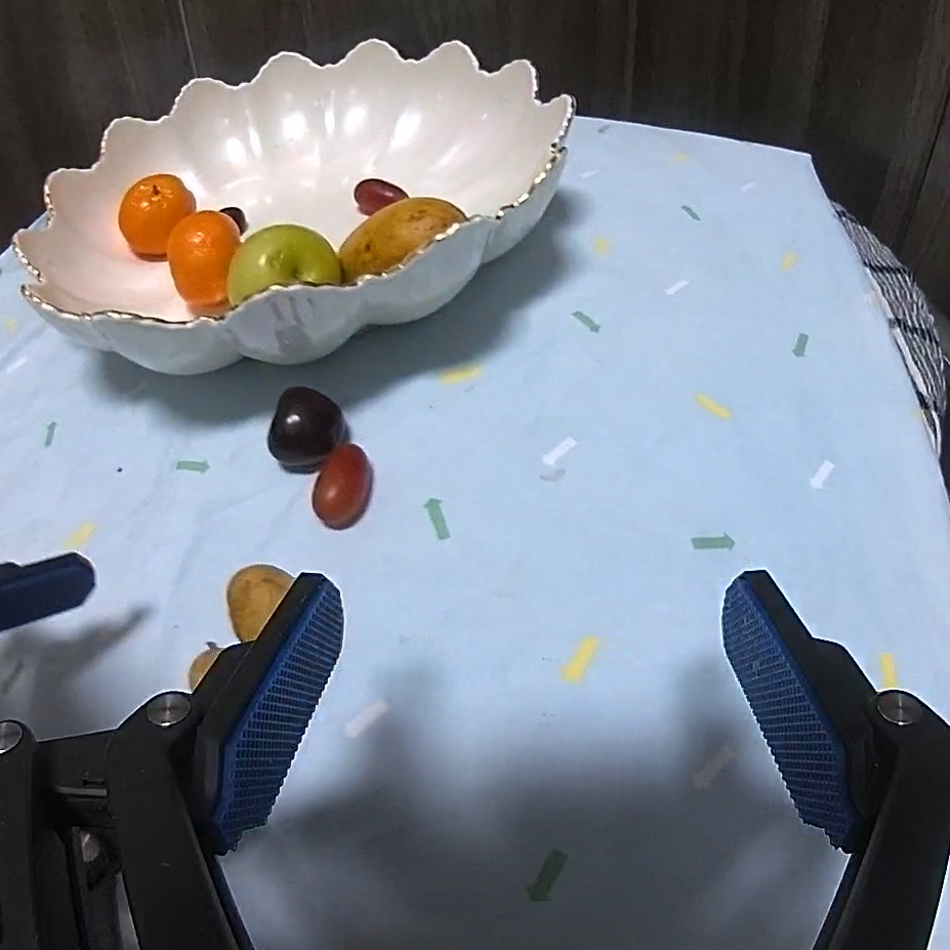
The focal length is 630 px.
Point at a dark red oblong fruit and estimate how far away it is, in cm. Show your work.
Location: (342, 489)
Endpoints: (324, 524), (362, 450)
Span in the image = sqrt((362 - 324)^2 + (524 - 450)^2) = 83 px
True span: about 2.8 cm
Distance from the camera = focal length * true span / span in the image = 630 * 2.8 / 83 = 21.3 cm
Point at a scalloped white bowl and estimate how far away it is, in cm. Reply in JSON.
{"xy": [279, 147], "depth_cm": 35.4}
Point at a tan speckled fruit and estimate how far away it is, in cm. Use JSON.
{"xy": [416, 220], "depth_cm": 22.2}
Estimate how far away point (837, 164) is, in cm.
38.8
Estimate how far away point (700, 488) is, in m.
0.206
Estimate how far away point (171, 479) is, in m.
0.211
